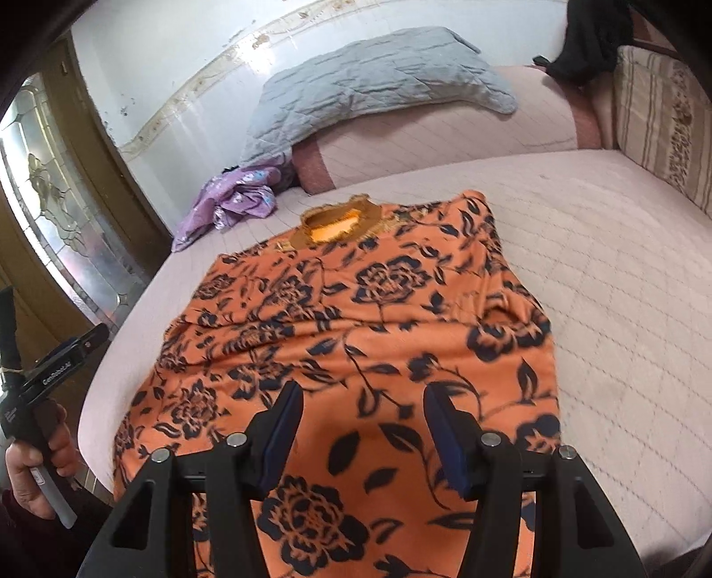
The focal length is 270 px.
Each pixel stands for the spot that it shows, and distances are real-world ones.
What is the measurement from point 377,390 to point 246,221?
0.593 meters

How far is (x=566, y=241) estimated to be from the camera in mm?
241

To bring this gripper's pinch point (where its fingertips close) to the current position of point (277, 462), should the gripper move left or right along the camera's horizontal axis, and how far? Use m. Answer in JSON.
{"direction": "left", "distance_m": 0.028}

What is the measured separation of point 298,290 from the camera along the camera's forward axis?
30.9 cm

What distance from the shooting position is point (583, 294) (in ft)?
0.629

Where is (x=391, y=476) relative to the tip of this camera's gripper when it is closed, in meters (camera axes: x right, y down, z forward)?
(0.018, 0.063, 0.015)

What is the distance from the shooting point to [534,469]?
6.2 cm

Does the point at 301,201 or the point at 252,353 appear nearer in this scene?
the point at 252,353

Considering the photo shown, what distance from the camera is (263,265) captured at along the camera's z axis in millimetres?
398

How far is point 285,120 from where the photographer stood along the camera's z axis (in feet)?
1.591

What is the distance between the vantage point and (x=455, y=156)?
0.514 metres

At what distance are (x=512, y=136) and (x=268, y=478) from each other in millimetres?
687

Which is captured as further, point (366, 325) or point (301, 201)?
point (301, 201)

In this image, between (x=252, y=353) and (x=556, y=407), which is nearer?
(x=556, y=407)

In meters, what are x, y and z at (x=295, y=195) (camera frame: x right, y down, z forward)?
(-0.168, -0.302, 0.646)

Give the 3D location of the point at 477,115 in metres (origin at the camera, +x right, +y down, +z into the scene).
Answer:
(0.253, -0.426, 0.437)

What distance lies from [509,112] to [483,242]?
43.9 cm

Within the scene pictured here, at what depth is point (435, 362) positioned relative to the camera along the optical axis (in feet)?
0.629

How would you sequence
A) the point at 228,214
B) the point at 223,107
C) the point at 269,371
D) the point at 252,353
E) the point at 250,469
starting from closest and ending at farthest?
the point at 250,469 → the point at 269,371 → the point at 252,353 → the point at 228,214 → the point at 223,107

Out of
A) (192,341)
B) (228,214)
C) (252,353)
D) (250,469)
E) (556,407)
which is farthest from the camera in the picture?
(228,214)

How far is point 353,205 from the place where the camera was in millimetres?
409

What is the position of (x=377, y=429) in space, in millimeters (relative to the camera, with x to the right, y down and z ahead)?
(11, 77, 169)

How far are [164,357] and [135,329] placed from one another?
0.325 metres

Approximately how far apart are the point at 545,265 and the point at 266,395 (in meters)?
0.294

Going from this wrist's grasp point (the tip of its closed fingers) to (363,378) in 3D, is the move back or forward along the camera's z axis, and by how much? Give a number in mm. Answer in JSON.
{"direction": "forward", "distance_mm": 72}

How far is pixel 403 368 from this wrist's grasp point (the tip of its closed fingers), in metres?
0.079

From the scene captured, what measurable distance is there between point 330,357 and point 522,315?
16.1cm
